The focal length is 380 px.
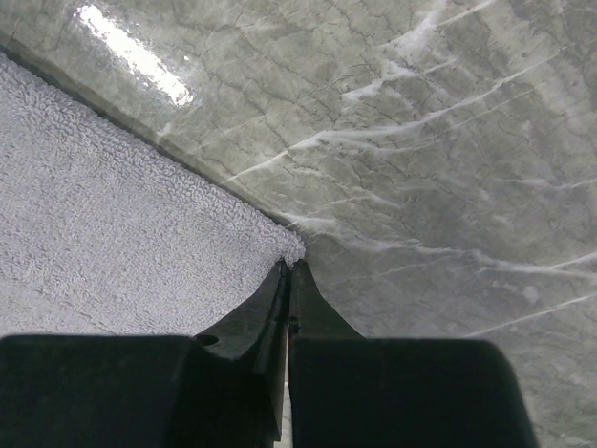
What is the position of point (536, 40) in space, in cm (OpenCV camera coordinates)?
(7.0, -5.4, 10.8)

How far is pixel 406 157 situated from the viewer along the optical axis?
127 mm

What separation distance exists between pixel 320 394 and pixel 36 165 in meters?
0.145

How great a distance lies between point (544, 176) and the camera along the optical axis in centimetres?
12.7

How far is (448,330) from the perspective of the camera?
16.2 cm

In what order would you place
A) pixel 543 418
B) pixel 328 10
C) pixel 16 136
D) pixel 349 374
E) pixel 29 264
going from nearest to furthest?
1. pixel 349 374
2. pixel 328 10
3. pixel 16 136
4. pixel 29 264
5. pixel 543 418

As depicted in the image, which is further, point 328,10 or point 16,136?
point 16,136

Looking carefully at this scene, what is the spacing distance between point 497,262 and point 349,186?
0.219 ft

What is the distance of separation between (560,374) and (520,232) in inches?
3.29

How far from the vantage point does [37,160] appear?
133mm

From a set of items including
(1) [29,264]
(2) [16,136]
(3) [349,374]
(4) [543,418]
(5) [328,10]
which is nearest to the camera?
(3) [349,374]

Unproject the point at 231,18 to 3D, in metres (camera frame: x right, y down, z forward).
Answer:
(-0.020, -0.061, 0.111)

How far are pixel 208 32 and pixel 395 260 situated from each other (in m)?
0.103

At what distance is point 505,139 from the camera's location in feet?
0.402

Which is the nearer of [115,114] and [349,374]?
[349,374]

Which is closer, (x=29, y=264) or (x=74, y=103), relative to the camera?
(x=74, y=103)

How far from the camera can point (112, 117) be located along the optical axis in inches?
5.02

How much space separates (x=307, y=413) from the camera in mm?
30

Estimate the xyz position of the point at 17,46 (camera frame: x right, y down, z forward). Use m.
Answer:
(-0.089, -0.056, 0.119)

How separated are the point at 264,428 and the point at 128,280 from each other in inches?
4.22

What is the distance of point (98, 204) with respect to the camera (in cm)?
14.0

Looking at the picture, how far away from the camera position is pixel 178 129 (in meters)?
0.128
